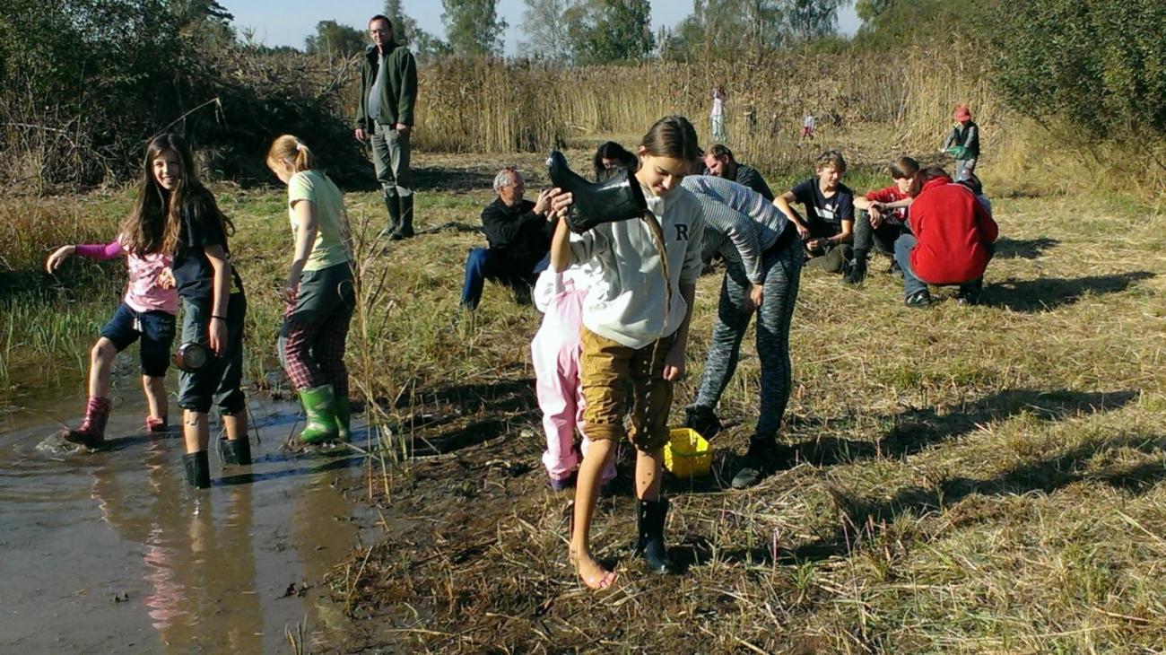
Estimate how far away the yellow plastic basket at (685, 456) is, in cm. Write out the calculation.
Endpoints: (686, 427), (686, 478)
True span ≈ 23.9 cm
Span in pixels = 478 - 427 = 51 px
Focal length ≈ 1070 px
Depth = focal length · true span / span in pixels = 1070 · 23.9 / 51 = 501.4 cm
